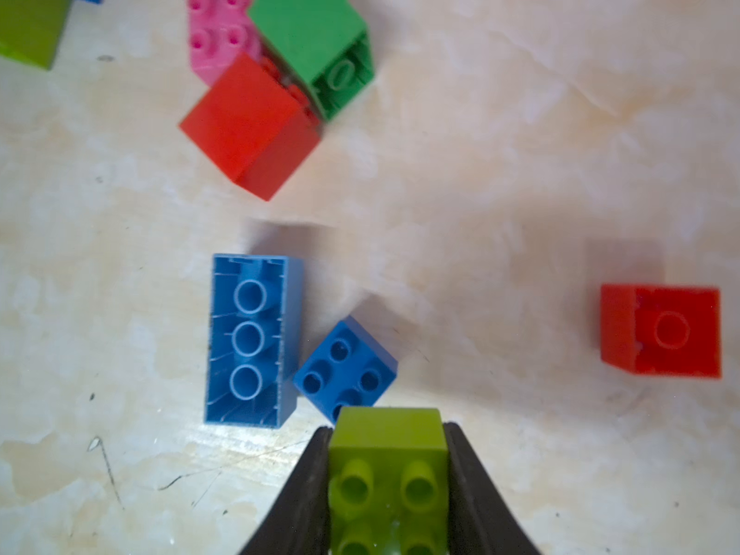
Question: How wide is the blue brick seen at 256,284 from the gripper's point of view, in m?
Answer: 0.035 m.

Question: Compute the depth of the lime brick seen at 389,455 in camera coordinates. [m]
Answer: 0.080 m.

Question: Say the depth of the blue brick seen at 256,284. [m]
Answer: 0.134 m.

